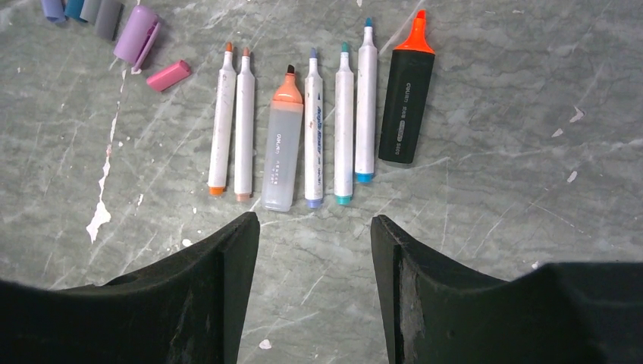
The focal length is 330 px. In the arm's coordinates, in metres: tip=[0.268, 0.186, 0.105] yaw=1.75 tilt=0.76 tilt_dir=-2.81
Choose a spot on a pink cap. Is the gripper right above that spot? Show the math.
Pink cap: pixel (170, 75)
Where the gripper would land: (338, 192)
Offset right in the image ≈ -0.124 m
Offset up in the image ≈ 0.085 m
Image right, in the arm's axes = (cos(yaw), sin(yaw)) = (cos(1.75), sin(1.75)) = (-0.178, 0.984)
Image up, in the arm's axes = (-sin(yaw), cos(yaw)) = (-0.984, -0.178)
Move = offset right × image right + offset up × image up = -0.124 × (-0.178, 0.984) + 0.085 × (-0.984, -0.178) = (-0.062, -0.137) m
Goal = tip + move = (0.268, 0.186) + (-0.062, -0.137) = (0.206, 0.049) m
Distance to move = √((-0.062)² + (-0.137)²) = 0.150 m
Lined up (within 0.02 m)? 0.150 ≥ 0.02, so no
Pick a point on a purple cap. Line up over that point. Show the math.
Purple cap: pixel (139, 34)
Where the gripper would land: (338, 192)
Offset right in the image ≈ -0.140 m
Offset up in the image ≈ 0.112 m
Image right, in the arm's axes = (cos(yaw), sin(yaw)) = (cos(1.75), sin(1.75)) = (-0.178, 0.984)
Image up, in the arm's axes = (-sin(yaw), cos(yaw)) = (-0.984, -0.178)
Move = offset right × image right + offset up × image up = -0.140 × (-0.178, 0.984) + 0.112 × (-0.984, -0.178) = (-0.085, -0.158) m
Goal = tip + move = (0.268, 0.186) + (-0.085, -0.158) = (0.183, 0.028) m
Distance to move = √((-0.085)² + (-0.158)²) = 0.179 m
Lined up before moving (within 0.02 m)? 0.179 ≥ 0.02, so no
